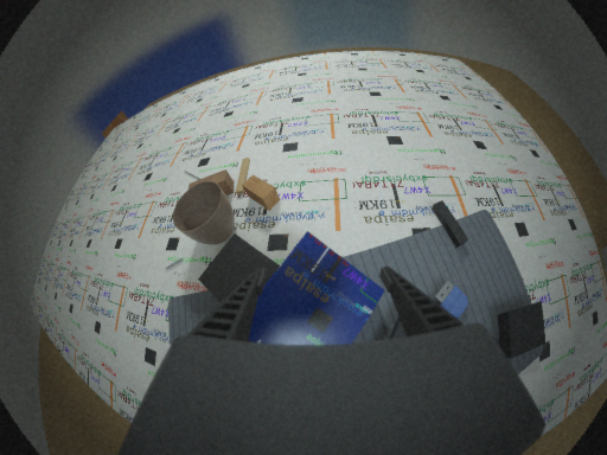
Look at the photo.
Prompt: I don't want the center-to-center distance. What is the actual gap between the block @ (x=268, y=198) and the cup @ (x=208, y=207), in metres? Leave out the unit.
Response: 0.03

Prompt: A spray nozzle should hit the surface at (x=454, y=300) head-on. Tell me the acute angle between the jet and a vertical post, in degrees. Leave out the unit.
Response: 1

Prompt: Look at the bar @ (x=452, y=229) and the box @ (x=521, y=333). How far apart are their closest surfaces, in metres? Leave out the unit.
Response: 0.10

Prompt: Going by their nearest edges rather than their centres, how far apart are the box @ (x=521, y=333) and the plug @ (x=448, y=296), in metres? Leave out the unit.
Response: 0.05

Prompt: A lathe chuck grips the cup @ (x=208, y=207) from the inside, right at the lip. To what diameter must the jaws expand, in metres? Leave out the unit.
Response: 0.07

